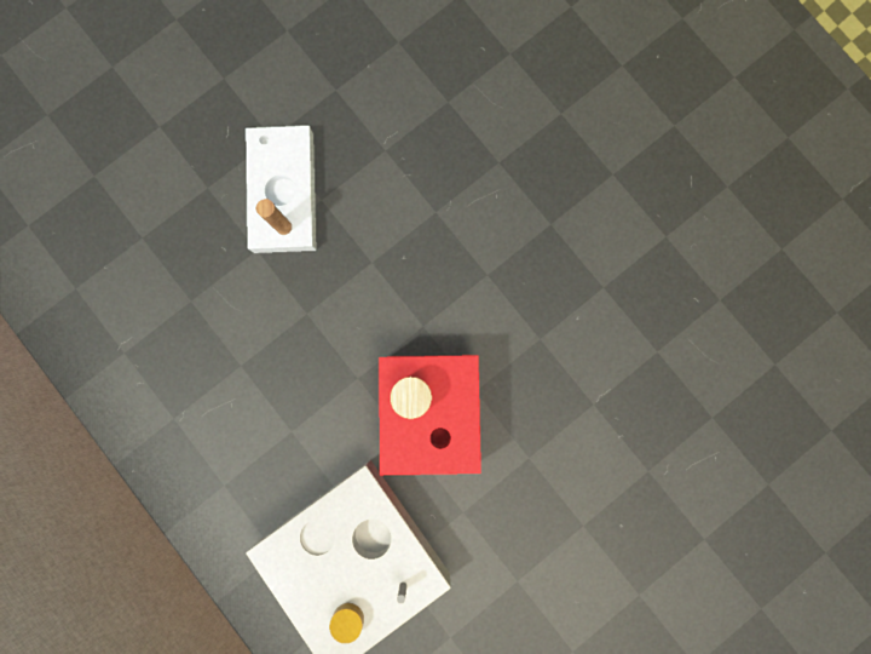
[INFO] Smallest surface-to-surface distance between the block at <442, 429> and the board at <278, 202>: 3.4 inches
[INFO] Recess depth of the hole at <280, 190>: 0.3 inches
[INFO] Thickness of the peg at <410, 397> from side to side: 0.9 inches
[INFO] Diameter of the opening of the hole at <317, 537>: 0.8 inches
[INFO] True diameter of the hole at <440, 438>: 0.5 inches
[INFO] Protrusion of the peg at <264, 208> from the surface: 1.7 inches
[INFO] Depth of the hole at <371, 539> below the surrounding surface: 0.6 inches
